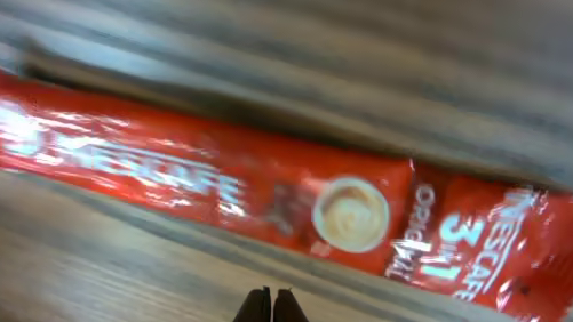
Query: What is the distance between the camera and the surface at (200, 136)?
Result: approx. 8.4 cm
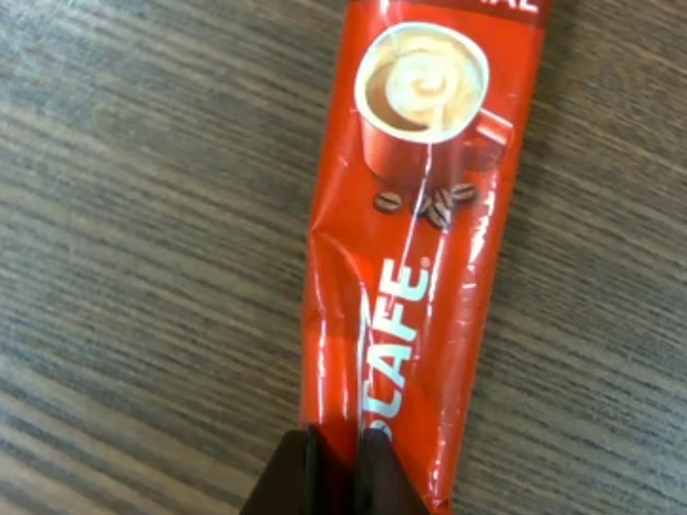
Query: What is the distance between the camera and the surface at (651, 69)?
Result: approx. 10.1 cm
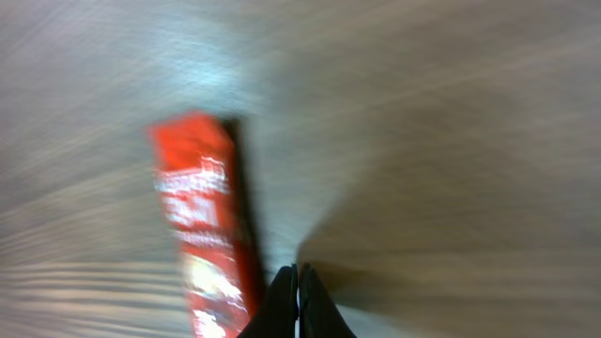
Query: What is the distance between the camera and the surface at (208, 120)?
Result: approx. 9.5 cm
